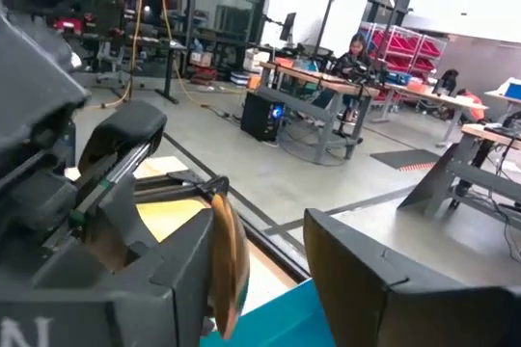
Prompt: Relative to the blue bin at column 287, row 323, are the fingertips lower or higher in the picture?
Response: In the picture, the fingertips appear higher than the blue bin at column 287, row 323.

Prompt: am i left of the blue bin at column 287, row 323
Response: yep

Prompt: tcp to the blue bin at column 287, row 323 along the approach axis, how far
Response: Close to 19.7 cm.

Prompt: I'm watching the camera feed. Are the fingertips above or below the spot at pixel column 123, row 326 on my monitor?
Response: The fingertips appear above the spot at pixel column 123, row 326 in the picture.

